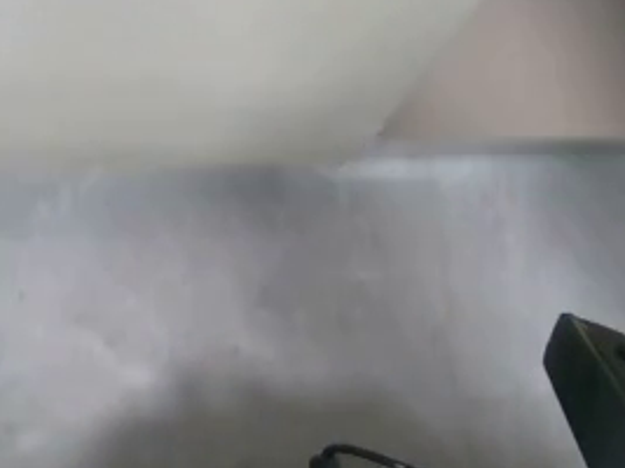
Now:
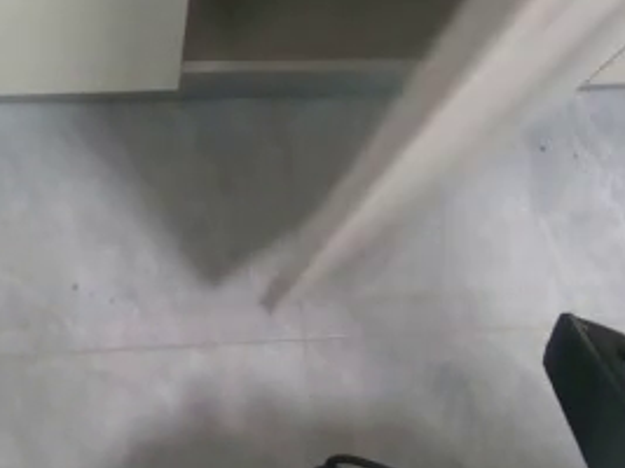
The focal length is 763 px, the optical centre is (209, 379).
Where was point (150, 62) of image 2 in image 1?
[344, 140]
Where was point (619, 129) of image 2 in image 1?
out of view
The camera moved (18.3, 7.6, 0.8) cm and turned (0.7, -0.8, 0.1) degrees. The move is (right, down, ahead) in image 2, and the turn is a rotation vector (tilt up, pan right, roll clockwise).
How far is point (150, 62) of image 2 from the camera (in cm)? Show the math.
In image 1: (344, 140)
Lens distortion: small
Corrected for the turn = (344, 140) rotated by (-0.7, 0.8, -0.1) degrees = (354, 149)
Parallax in x = 354 − 150 = 204 px
Pixels from centre = 354 − 209 = 145 px
Depth = (focal length × move right − pixels from centre × move ahead) / parallax = (763 × 18.3 − 145 × 0.8) / 204 = (13962.9 − 116) / 204 = 13846.9 / 204 = 67.9 cm
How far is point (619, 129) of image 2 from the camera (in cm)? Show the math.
In image 1: out of view, so can't triangulate
Depth ≈ 88.2 cm
